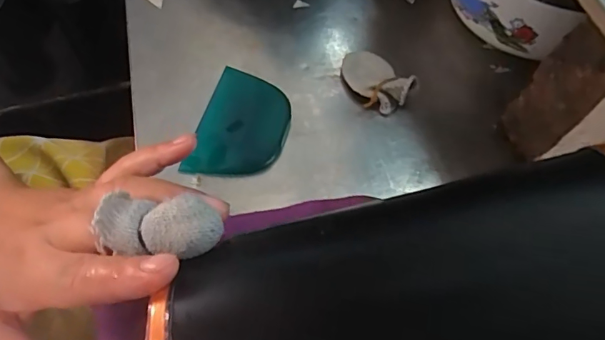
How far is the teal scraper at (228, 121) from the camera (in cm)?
32.4
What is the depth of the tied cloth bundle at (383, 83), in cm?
32.7
